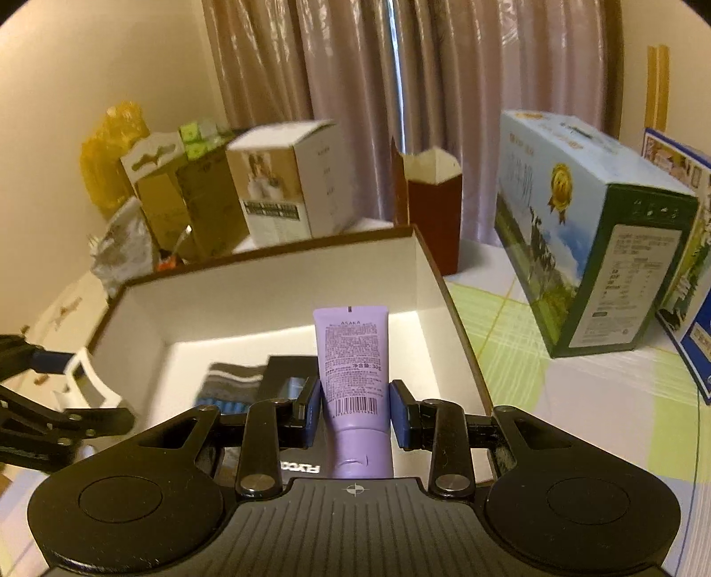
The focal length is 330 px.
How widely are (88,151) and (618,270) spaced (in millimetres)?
1693

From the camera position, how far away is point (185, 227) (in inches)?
40.52

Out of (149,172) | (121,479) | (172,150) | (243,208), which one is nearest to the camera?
(121,479)

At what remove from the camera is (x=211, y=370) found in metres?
0.34

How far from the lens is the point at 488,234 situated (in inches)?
52.71

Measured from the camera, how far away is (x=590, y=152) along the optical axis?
0.23 m

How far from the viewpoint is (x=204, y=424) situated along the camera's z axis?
0.08m

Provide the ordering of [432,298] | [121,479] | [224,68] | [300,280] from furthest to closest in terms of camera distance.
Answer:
1. [224,68]
2. [300,280]
3. [432,298]
4. [121,479]

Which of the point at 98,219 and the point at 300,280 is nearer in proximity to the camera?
the point at 300,280

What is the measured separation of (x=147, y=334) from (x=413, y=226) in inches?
13.61

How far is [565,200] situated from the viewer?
0.830 feet

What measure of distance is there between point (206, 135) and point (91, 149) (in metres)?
0.55

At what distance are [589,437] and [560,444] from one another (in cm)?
26.1

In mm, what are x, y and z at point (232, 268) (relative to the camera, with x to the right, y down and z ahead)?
(-129, -41, 333)

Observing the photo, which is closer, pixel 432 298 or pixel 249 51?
pixel 432 298

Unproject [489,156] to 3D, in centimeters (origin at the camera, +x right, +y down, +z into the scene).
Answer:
(51.2, -57.8, 110.6)

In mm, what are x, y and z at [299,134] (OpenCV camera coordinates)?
(-76, -238, 409)

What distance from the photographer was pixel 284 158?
0.40 metres

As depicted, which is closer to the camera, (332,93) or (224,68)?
(332,93)

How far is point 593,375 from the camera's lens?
0.946ft

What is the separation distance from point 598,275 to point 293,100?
1456 millimetres

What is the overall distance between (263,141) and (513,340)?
41.9cm

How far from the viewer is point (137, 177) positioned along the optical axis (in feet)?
3.58
